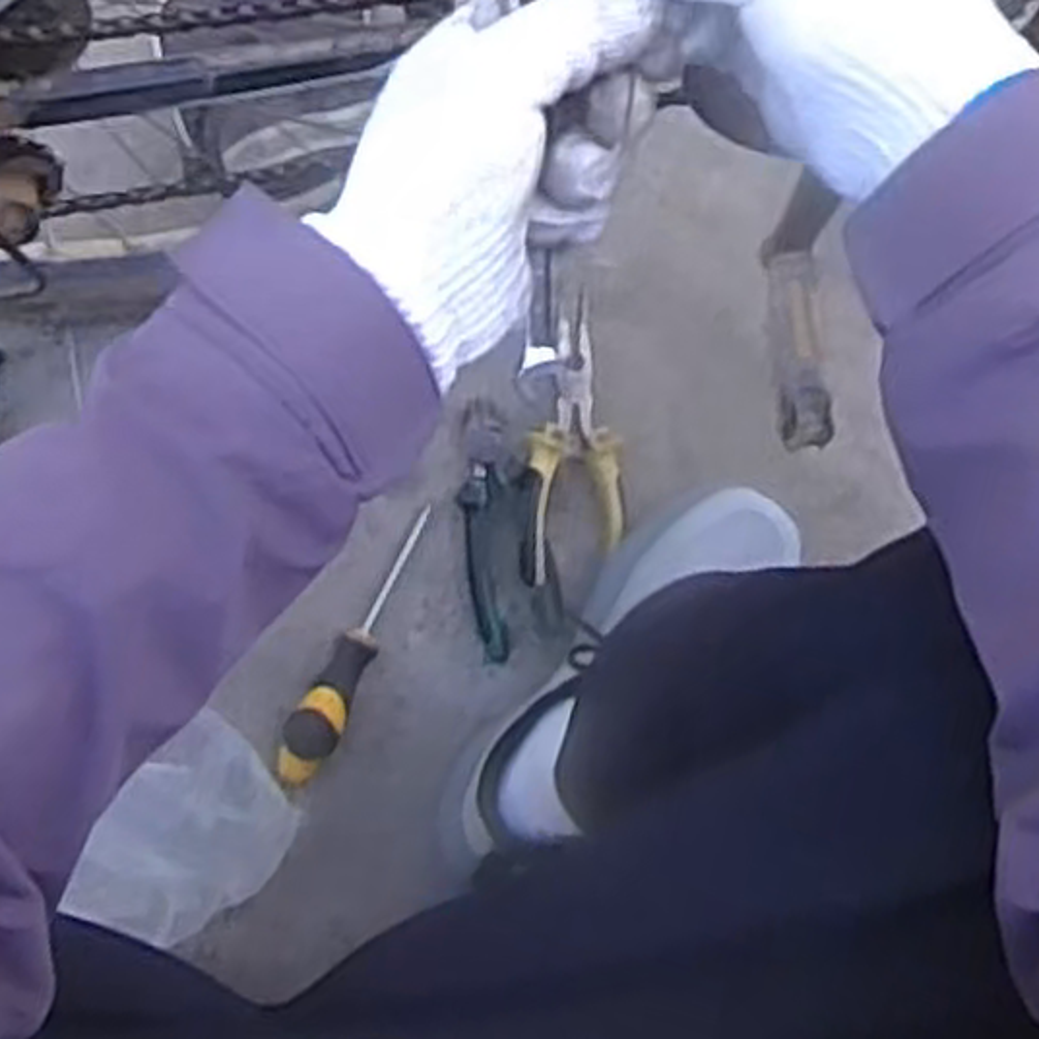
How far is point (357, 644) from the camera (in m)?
0.930
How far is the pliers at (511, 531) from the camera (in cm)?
95.8
